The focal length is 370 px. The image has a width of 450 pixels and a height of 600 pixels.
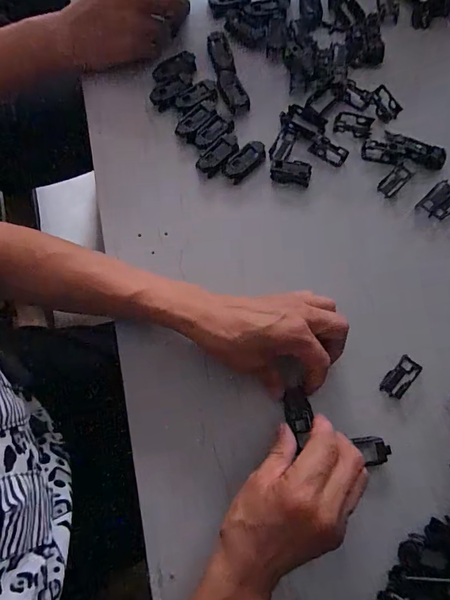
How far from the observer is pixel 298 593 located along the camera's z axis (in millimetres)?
316

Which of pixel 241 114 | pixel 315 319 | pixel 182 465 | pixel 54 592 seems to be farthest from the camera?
pixel 241 114

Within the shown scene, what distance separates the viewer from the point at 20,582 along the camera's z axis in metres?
0.205

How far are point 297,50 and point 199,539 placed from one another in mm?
502

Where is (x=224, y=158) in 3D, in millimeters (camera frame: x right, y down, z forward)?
(-1, -146, 387)

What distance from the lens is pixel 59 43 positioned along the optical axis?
1.289 feet

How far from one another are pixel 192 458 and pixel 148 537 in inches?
2.95

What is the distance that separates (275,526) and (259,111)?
38.8 centimetres

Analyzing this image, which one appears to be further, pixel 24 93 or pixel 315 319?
pixel 24 93

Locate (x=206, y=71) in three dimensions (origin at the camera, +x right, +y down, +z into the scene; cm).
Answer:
(-2.0, -25.2, 41.4)

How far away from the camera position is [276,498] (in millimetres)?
253

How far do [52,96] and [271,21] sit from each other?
26.7 cm

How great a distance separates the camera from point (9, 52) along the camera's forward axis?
0.384 m

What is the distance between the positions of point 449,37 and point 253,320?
41.8cm

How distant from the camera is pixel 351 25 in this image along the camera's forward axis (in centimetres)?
43.1

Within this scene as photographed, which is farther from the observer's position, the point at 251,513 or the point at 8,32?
the point at 8,32

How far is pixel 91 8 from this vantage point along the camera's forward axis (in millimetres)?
380

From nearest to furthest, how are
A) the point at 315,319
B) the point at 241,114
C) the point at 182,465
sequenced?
the point at 315,319 → the point at 182,465 → the point at 241,114

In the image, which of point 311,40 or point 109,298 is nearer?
point 109,298

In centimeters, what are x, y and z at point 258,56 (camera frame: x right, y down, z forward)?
(3.9, -27.7, 42.6)

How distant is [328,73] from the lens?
16.24 inches

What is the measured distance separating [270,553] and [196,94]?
16.71 inches

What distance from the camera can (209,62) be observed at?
421mm
